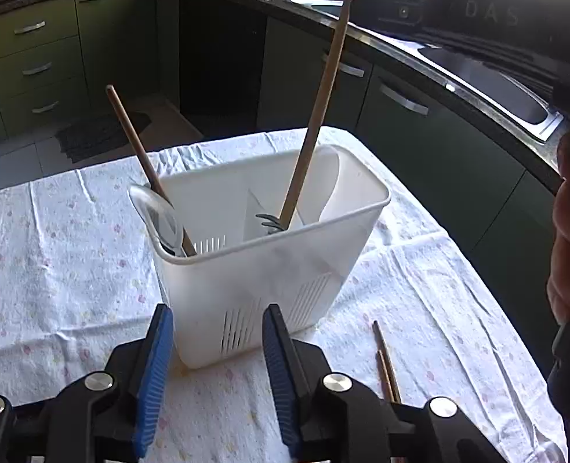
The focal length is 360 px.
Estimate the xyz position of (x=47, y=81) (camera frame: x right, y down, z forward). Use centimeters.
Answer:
(-111.3, -74.4, 133.4)

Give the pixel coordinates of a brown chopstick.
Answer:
(135, 148)

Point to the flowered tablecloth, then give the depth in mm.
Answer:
(57,266), 310 mm

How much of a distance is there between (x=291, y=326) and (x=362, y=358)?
78 millimetres

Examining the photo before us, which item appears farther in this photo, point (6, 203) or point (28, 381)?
point (6, 203)

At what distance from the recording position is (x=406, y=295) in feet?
1.209

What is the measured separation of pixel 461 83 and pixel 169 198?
70.4cm

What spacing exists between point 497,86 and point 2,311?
47.32 inches

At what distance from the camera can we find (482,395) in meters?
0.299

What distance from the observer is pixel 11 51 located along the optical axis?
109.5 cm

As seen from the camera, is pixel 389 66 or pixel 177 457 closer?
pixel 177 457

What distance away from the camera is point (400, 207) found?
1.525 ft

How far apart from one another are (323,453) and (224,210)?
17.6 centimetres

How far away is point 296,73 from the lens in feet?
3.099

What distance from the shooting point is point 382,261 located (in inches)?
15.19

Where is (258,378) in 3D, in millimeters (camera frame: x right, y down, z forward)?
(-18, 122, 279)

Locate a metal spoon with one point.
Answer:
(156,217)

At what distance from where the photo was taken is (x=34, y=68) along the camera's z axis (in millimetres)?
1236

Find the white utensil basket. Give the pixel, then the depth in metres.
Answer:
[359, 220], 0.207 metres

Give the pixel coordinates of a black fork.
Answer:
[269, 223]

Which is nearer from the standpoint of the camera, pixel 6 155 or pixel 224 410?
pixel 224 410

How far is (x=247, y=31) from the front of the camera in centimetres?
102.0
